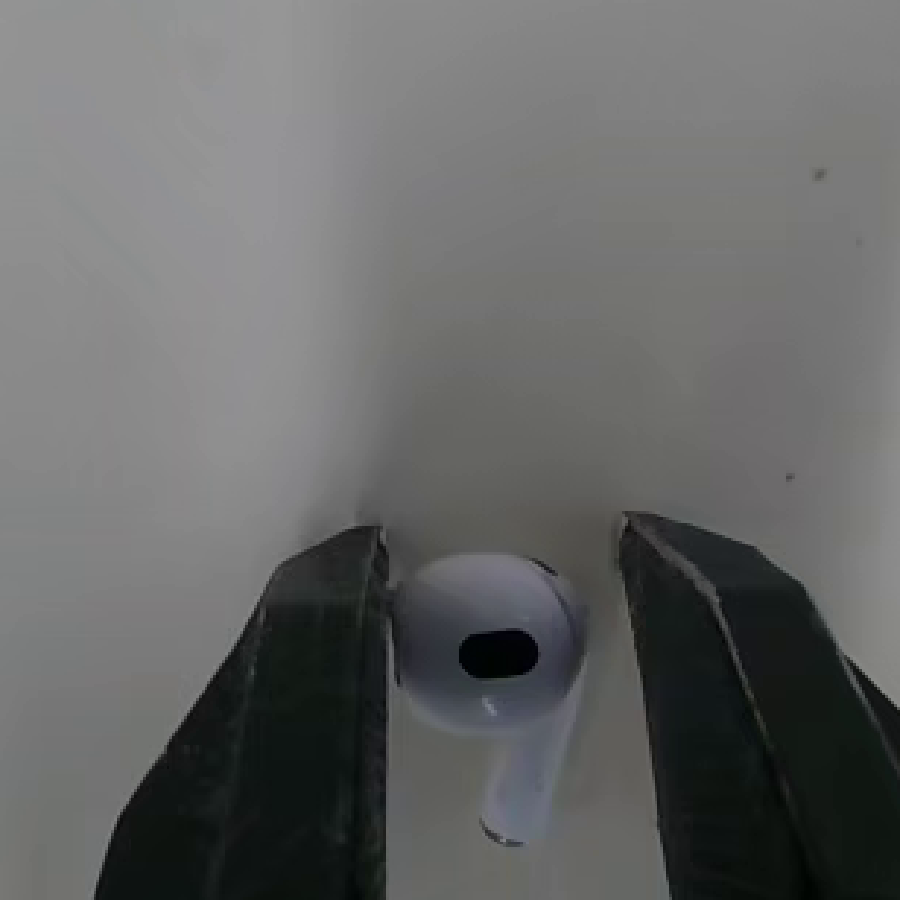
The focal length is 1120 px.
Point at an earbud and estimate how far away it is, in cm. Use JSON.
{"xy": [486, 623], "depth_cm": 9.5}
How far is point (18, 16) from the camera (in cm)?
8.9
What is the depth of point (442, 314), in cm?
9.9
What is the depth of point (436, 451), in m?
0.10
